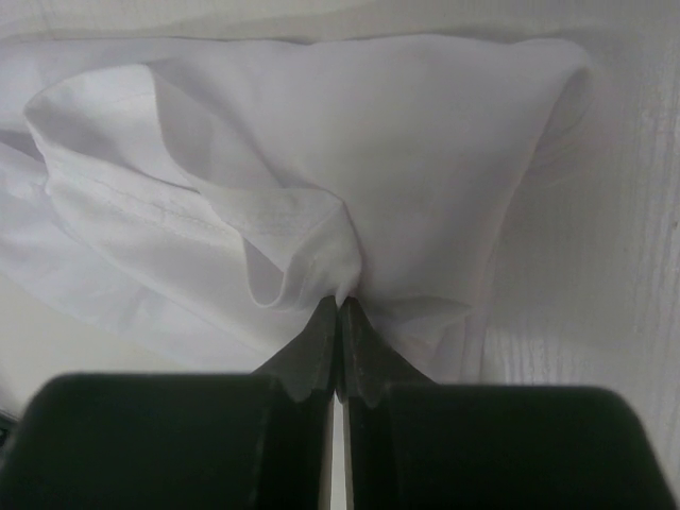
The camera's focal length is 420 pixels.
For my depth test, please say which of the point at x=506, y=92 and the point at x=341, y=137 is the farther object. the point at x=341, y=137
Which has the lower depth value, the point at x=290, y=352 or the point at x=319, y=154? the point at x=290, y=352
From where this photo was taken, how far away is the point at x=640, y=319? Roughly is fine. 0.12 m
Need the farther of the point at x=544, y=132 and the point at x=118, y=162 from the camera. the point at x=118, y=162
